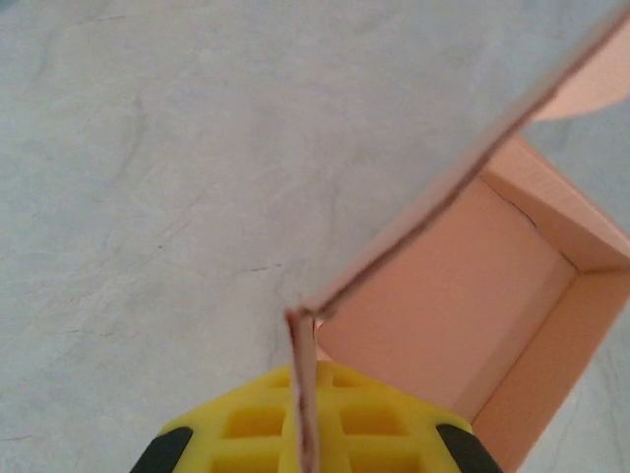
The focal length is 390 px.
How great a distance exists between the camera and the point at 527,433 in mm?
183

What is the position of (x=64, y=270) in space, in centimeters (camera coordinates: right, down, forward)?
(-14.2, 1.9, 22.2)

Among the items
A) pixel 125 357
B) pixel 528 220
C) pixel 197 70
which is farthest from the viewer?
pixel 197 70

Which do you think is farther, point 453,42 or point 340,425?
point 453,42

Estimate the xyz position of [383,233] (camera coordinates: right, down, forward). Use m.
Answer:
(0.044, -0.003, 0.231)

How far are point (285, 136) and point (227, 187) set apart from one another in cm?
5.0

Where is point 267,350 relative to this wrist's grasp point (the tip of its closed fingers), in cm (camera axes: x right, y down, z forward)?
(-2.4, 2.8, 12.3)

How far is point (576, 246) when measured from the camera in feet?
0.71

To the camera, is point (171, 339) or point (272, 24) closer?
point (171, 339)

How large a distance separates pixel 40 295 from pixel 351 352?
0.586 ft

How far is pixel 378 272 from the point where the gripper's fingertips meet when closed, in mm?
133

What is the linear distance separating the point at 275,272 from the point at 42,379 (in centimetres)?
13.8

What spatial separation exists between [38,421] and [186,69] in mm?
226

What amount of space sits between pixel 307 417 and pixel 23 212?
242 mm

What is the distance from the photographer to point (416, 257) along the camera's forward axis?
0.22 metres

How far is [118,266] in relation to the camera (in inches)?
8.82

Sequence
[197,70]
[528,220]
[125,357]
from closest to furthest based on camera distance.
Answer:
[125,357] → [528,220] → [197,70]

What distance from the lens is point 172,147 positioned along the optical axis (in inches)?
9.61

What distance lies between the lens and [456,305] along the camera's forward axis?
0.22 meters

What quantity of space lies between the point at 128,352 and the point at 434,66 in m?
0.27

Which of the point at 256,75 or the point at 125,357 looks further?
the point at 256,75

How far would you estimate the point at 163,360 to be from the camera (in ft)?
0.70

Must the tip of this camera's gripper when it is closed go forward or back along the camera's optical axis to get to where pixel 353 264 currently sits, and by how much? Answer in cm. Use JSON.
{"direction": "forward", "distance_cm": 13.0}

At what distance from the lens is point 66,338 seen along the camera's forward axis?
8.38 inches

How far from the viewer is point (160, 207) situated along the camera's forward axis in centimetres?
23.4

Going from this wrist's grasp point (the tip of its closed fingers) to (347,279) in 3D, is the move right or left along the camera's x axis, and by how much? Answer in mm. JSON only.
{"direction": "right", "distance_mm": 21}

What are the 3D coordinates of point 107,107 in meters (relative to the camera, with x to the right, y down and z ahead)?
(-0.131, -0.084, 0.249)
